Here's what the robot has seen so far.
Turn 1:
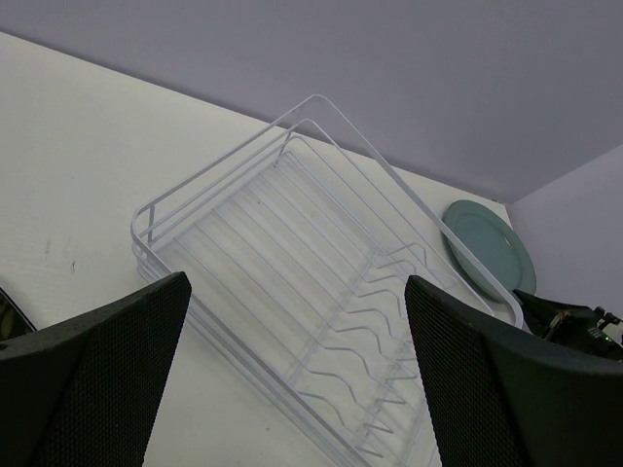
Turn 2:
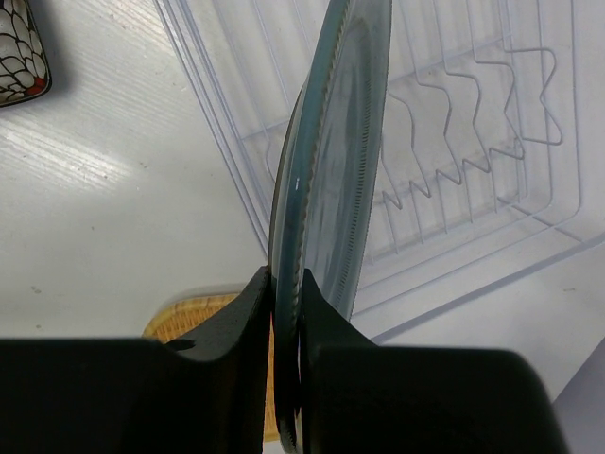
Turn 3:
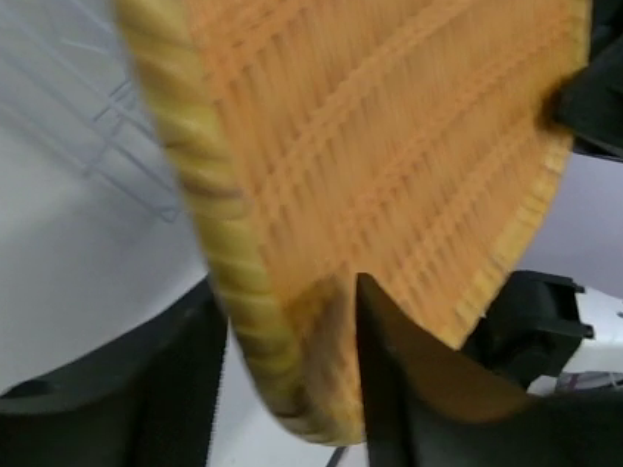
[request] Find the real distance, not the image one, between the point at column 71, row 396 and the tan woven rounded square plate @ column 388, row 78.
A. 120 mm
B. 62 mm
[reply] A.
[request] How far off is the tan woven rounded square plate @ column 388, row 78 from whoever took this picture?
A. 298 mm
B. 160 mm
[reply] B.
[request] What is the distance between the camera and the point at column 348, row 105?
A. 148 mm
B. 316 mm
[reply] A.
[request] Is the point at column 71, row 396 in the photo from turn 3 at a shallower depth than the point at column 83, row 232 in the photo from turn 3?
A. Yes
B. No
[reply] A.
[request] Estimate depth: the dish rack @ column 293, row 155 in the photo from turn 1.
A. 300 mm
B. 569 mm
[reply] B.
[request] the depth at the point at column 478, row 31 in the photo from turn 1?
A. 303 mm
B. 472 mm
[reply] B.
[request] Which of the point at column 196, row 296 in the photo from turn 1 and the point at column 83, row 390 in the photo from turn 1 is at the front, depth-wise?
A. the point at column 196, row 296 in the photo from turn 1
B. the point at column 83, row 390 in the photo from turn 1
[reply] B.
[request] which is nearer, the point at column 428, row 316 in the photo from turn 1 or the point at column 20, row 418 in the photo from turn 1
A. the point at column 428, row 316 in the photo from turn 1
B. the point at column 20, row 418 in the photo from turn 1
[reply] B.
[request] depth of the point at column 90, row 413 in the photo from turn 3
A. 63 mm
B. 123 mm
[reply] A.
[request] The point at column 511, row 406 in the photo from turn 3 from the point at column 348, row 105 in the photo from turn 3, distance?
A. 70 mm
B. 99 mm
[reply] B.
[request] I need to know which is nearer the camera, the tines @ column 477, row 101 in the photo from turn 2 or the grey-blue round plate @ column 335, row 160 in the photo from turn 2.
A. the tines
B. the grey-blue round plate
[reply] B.
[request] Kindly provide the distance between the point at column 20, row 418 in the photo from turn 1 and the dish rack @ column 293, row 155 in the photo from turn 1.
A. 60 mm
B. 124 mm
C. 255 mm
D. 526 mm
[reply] D.
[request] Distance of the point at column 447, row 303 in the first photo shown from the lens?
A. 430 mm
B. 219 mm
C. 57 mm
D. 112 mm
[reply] D.
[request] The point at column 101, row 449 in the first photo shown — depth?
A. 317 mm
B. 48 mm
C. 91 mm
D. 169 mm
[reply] C.
